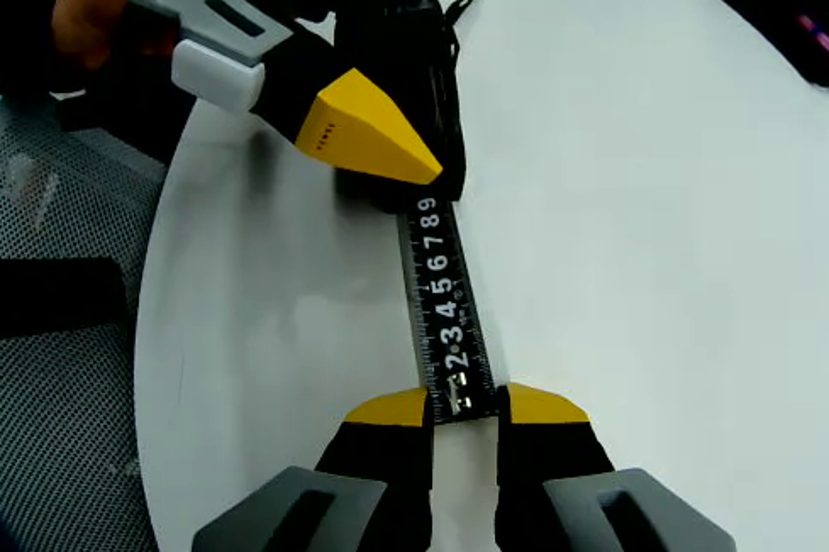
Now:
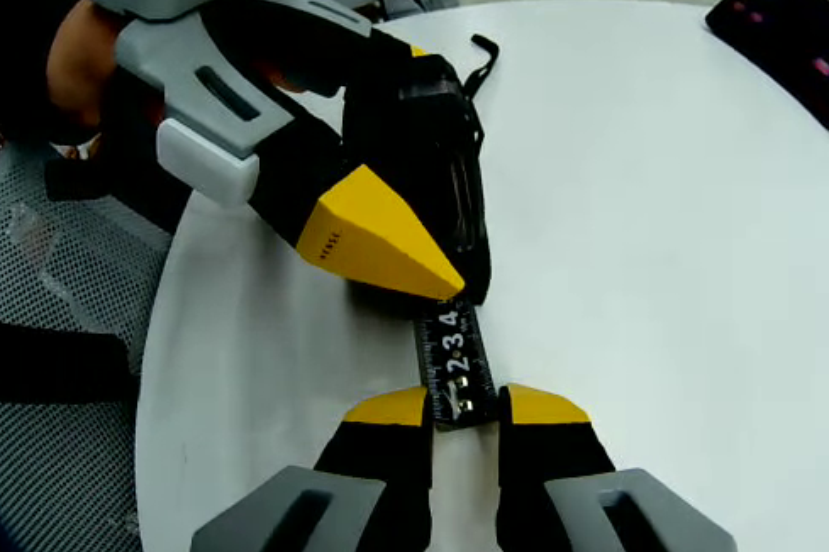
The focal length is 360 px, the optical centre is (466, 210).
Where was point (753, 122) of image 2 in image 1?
[730, 63]
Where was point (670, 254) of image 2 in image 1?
[637, 169]
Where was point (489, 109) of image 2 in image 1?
[468, 35]
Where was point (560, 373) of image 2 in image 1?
[531, 268]
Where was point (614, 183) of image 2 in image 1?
[586, 103]
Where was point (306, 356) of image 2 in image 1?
[296, 260]
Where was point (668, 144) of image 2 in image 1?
[642, 73]
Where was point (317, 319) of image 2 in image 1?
[307, 225]
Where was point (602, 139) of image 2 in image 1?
[577, 65]
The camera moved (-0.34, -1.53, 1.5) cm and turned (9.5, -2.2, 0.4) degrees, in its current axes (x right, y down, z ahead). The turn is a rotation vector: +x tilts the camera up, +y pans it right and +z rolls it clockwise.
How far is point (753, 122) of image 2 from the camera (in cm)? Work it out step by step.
Match in image 1: (730, 63)
Lens distortion: too large to triangulate
Depth by eye ~ 21.4 cm
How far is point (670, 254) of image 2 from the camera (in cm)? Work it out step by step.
Match in image 1: (637, 169)
Lens distortion: too large to triangulate
Depth by eye ~ 15.4 cm
